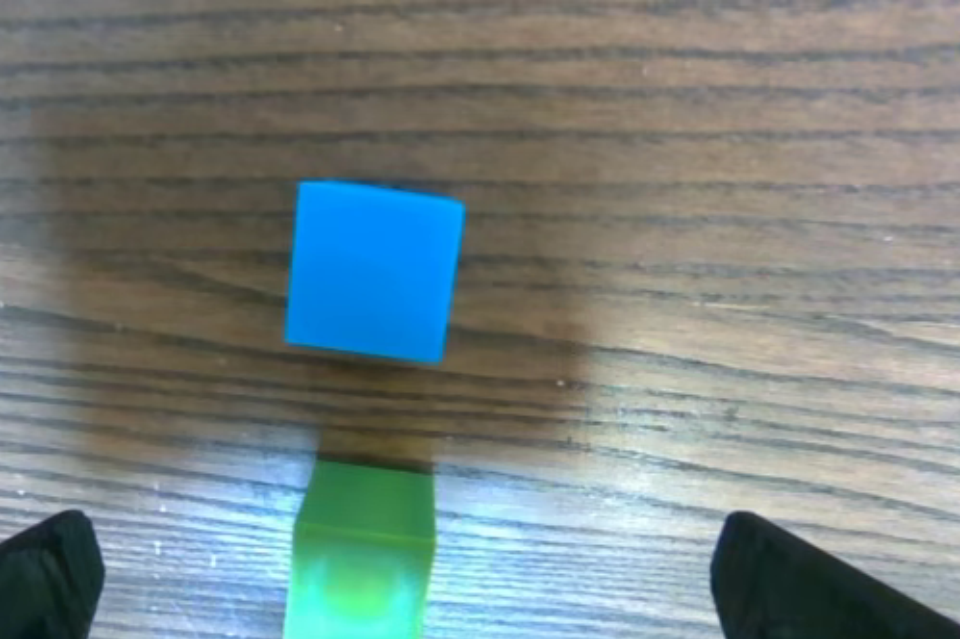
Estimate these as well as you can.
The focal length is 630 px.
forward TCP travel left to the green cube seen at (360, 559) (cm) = 1
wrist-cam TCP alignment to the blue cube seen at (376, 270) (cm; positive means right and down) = [0, -4]
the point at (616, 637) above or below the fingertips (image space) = below
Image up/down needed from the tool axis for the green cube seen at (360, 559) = down
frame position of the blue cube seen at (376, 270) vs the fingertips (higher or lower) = higher
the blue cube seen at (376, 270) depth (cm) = 10
